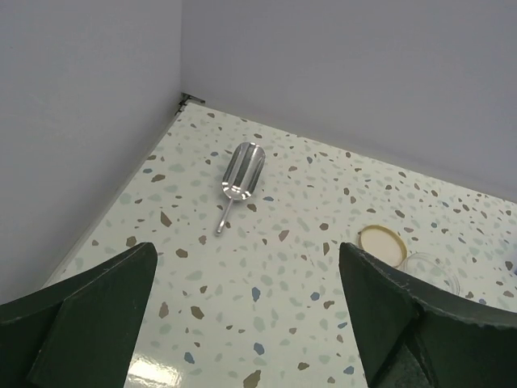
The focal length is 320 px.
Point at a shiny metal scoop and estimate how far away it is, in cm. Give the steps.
Location: (246, 163)
Edges: (222, 182), (250, 195)
Apparent size = √((250 − 222)² + (195 − 182)²) = 31 px
Physical size ≈ 5.2 cm
Distance from the camera = focal length × physical size / apparent size = 320 × 5.2 / 31 = 53.7 cm
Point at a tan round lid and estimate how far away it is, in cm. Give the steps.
Location: (380, 240)
Edges: (361, 231), (405, 256)
Apparent size = √((405 − 361)² + (256 − 231)²) = 51 px
Physical size ≈ 8.6 cm
Distance from the camera = focal length × physical size / apparent size = 320 × 8.6 / 51 = 54.0 cm
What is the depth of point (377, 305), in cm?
10.0
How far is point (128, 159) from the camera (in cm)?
56.1
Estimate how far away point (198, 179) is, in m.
0.568
